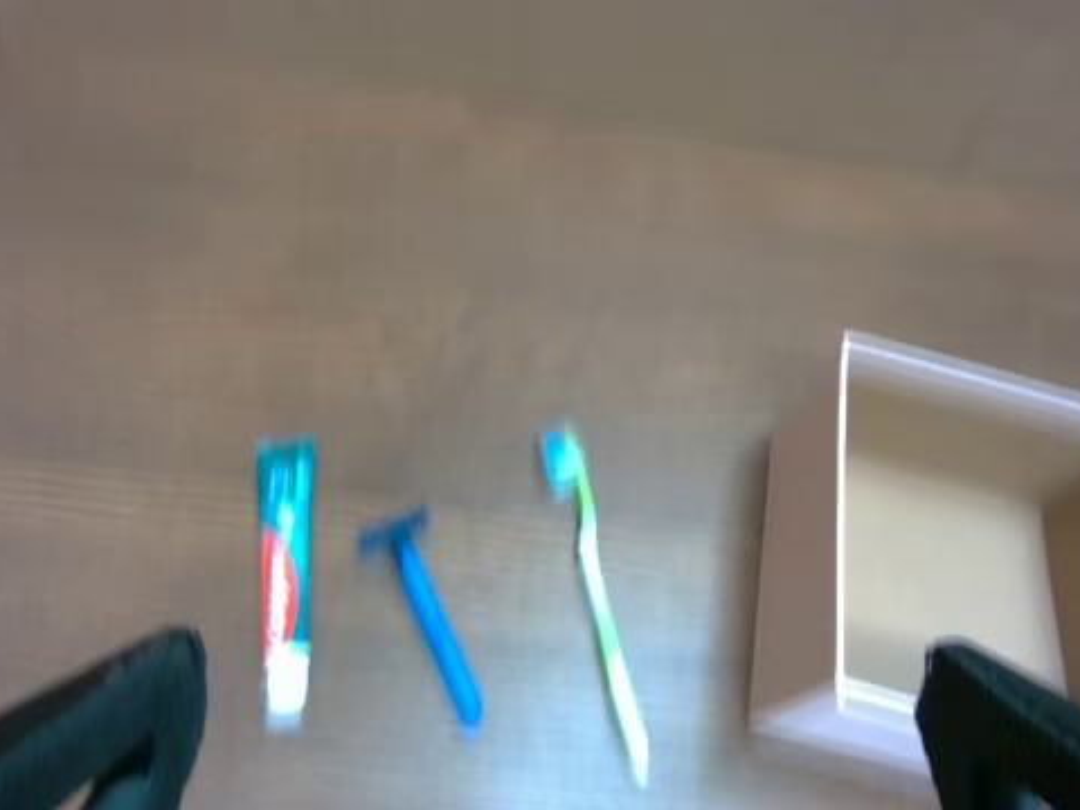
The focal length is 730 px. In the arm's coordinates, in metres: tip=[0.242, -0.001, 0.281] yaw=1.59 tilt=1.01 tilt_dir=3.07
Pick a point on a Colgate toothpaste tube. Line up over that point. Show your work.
Colgate toothpaste tube: at (282, 453)
Spot straight below the gripper: (465, 799)
Error right in the image ≈ -0.118 m
Error up in the image ≈ 0.171 m
Image right, in the arm's axes = (cos(yaw), sin(yaw)) = (cos(1.59), sin(1.59)) = (-0.019, 1.000)
Image up, in the arm's axes = (-sin(yaw), cos(yaw)) = (-1.000, -0.019)
Move = error right · image right + error up · image up = -0.118 · (-0.019, 1.000) + 0.171 · (-1.000, -0.019) = (-0.169, -0.121) m
Goal = tip + move = (0.242, -0.001) + (-0.169, -0.121) = (0.073, -0.122) m
Distance to move = √((-0.169)² + (-0.121)²) = 0.208 m
Lined up before the move (within 0.02 m)? 0.208 ≥ 0.02, so no
